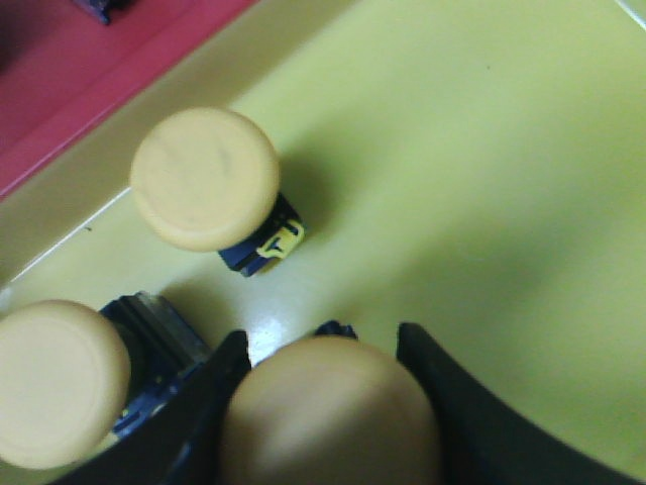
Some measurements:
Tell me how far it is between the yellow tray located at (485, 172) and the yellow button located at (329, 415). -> Approx. 14.2 centimeters.
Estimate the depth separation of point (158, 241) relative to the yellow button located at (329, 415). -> Approx. 12.0 centimeters.
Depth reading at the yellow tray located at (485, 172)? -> Approx. 19.7 centimeters.
